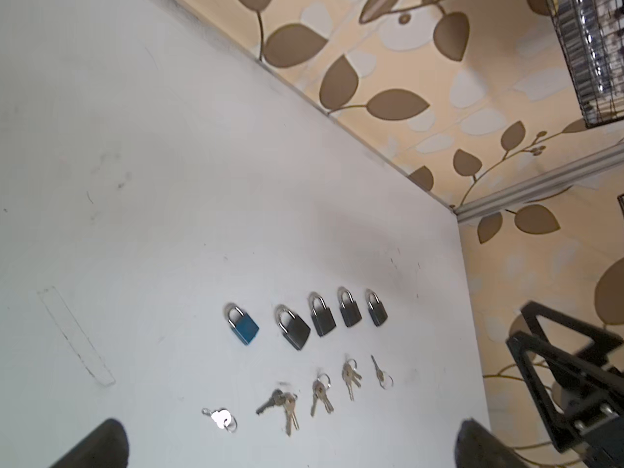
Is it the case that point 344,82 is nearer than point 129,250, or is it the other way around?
point 129,250

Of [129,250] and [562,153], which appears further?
[562,153]

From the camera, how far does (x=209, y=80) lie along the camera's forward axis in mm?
442

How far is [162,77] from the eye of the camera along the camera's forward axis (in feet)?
1.28

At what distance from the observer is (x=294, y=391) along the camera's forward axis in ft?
1.26

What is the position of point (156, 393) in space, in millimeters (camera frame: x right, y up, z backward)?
(-142, -136, -281)

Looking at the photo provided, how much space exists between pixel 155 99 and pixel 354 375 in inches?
16.56

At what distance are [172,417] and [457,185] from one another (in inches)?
31.84

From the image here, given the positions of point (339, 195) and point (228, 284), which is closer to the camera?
point (228, 284)

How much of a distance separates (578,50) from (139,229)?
1.607 ft

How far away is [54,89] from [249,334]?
0.30 meters

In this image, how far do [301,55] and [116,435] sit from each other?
1.870 ft

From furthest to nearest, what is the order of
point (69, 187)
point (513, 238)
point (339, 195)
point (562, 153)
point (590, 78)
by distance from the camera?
point (513, 238) → point (562, 153) → point (339, 195) → point (590, 78) → point (69, 187)

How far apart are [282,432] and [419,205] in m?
0.57

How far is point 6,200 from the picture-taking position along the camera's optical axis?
0.822 ft

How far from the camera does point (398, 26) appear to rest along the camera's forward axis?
51.8 cm

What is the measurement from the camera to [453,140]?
0.72 meters

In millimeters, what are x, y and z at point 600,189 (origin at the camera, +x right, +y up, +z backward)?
(630, 87, -763)

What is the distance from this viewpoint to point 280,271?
427mm

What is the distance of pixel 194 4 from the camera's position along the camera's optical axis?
478 mm

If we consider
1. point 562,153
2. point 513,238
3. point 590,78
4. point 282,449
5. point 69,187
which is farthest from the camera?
point 513,238

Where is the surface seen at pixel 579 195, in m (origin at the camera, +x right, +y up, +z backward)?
(0.606, 0.079, -0.788)

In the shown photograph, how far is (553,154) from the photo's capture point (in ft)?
2.52
